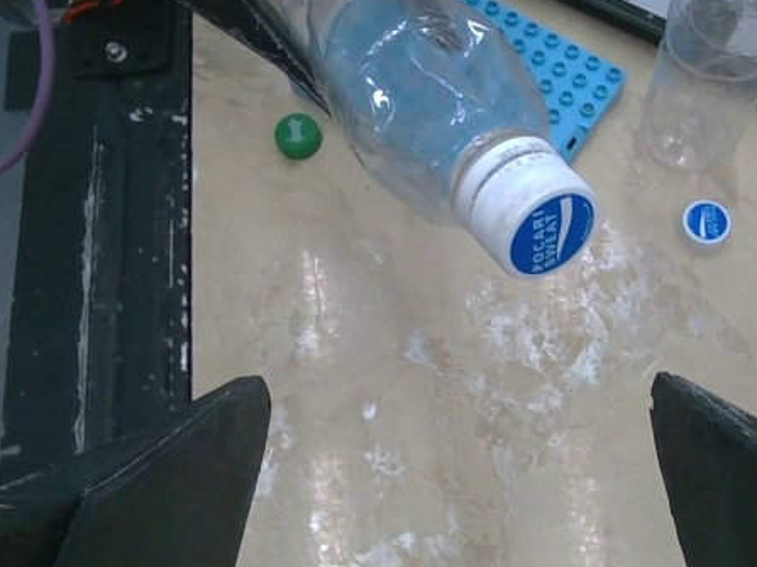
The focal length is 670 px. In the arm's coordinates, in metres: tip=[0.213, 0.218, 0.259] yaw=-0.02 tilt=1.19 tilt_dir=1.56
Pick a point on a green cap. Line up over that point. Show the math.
Green cap: pixel (298, 136)
Going straight down, the gripper lands at: (475, 474)
Offset right in the image: about -0.113 m
Offset up in the image: about 0.214 m
Image right, in the arm's axes = (cos(yaw), sin(yaw)) = (cos(-0.02), sin(-0.02)) = (1.000, -0.020)
Image up, in the arm's axes = (-sin(yaw), cos(yaw)) = (0.020, 1.000)
Move = offset right * image right + offset up * image up = -0.113 * (1.000, -0.020) + 0.214 * (0.020, 1.000) = (-0.109, 0.216) m
New position = tip + move = (0.213, 0.218) + (-0.109, 0.216) = (0.104, 0.434) m
Length of the move = sqrt((-0.109)^2 + 0.216^2) = 0.242 m
Already lined up (within 0.02 m)? 0.242 >= 0.02, so no
